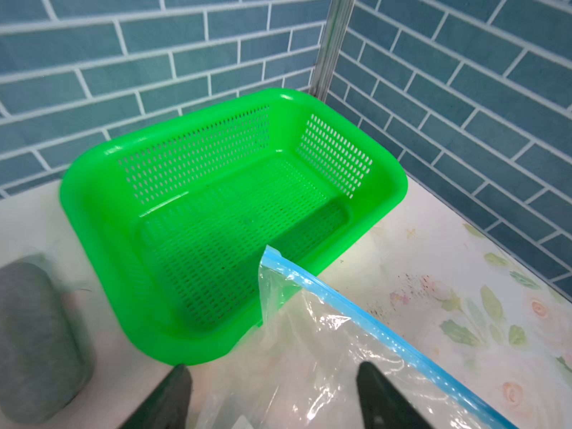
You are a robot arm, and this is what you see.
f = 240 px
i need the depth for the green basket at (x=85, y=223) 21.8 centimeters
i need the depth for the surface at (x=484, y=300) 36.7 centimeters
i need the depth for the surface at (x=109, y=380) 21.7 centimeters
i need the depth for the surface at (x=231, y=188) 38.2 centimeters
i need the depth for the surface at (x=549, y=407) 29.9 centimeters
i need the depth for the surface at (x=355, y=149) 37.5 centimeters
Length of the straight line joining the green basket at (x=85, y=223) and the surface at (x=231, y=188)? 19.8 centimeters
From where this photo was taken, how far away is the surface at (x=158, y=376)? 22.7 centimeters
